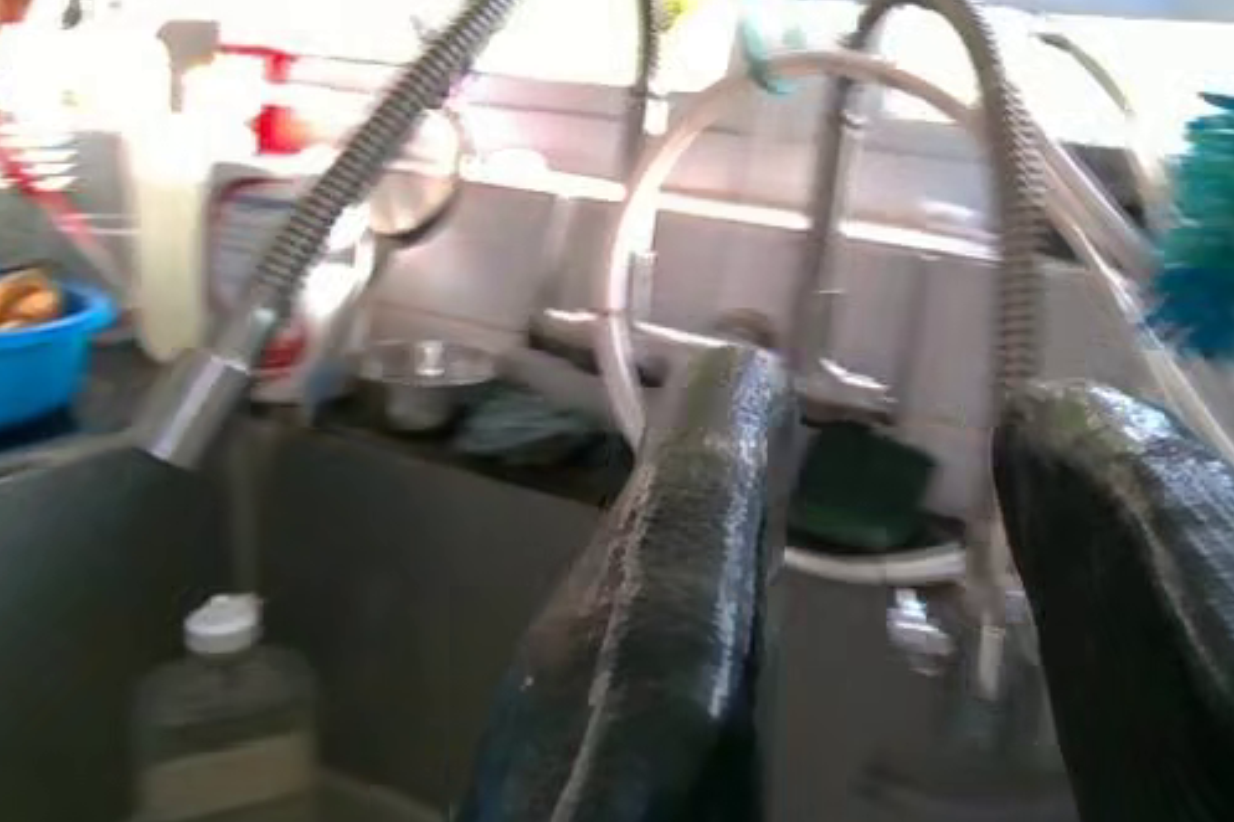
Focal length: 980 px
**How broad is the small steel bowl?
A: 66 mm
B: 193 mm
C: 38 mm
D: 113 mm**
A

**How far does the small steel bowl lie from the point of view of this shot?
A: 961 mm
B: 3205 mm
C: 526 mm
D: 1754 mm**
C

